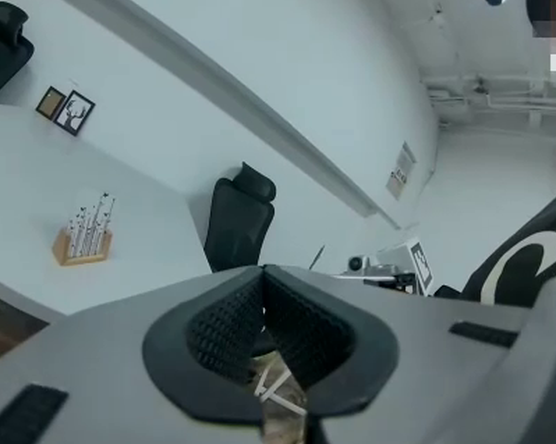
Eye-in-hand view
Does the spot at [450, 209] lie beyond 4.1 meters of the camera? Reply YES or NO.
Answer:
NO
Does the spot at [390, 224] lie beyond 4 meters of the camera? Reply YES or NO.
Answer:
NO
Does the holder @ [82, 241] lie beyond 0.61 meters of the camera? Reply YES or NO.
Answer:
NO
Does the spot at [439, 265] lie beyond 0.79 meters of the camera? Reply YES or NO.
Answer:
YES
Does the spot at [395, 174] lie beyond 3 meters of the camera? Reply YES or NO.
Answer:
NO
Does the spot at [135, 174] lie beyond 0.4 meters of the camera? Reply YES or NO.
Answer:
YES
